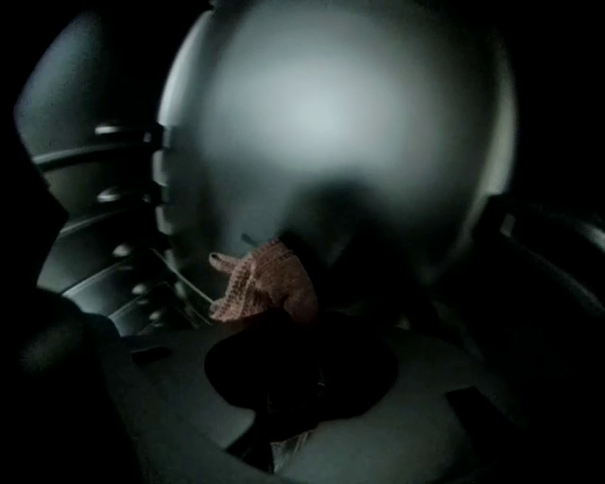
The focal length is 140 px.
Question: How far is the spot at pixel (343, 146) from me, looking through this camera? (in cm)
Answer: About 6.5 cm.

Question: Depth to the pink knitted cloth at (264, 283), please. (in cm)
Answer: About 10.2 cm.

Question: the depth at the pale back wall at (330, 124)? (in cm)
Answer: About 6.2 cm.

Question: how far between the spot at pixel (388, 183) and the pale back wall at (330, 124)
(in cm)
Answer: About 4.4 cm.

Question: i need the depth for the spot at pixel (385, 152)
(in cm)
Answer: About 6.0 cm.

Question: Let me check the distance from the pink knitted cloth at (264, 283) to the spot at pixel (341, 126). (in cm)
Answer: About 11.1 cm.

